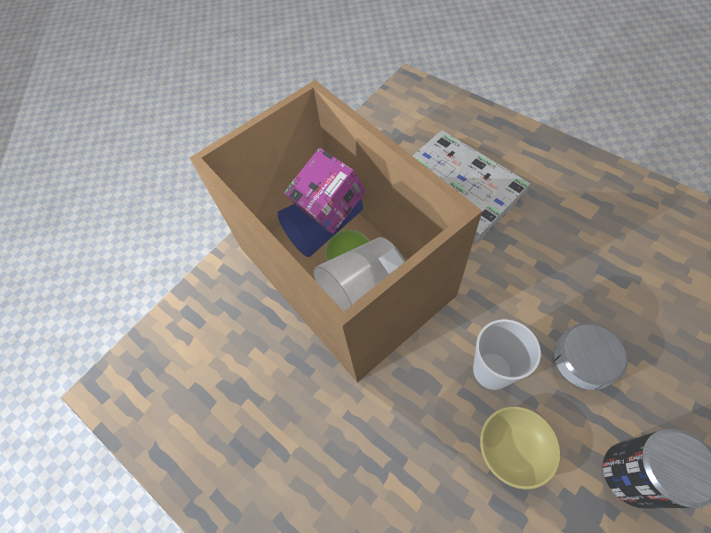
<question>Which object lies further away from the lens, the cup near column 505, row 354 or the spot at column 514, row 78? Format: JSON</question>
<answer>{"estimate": "spot at column 514, row 78"}</answer>
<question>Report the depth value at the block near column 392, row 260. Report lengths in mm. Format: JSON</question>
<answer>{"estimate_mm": 566}</answer>
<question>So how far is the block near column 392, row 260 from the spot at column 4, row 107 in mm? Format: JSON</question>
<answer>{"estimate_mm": 2175}</answer>
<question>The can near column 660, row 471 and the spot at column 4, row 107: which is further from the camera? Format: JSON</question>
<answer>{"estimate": "spot at column 4, row 107"}</answer>
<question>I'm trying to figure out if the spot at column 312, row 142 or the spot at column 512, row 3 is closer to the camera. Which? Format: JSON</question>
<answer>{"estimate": "spot at column 312, row 142"}</answer>
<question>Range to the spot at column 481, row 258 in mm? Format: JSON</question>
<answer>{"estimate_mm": 713}</answer>
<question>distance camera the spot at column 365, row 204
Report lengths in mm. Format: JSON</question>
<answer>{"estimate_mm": 719}</answer>
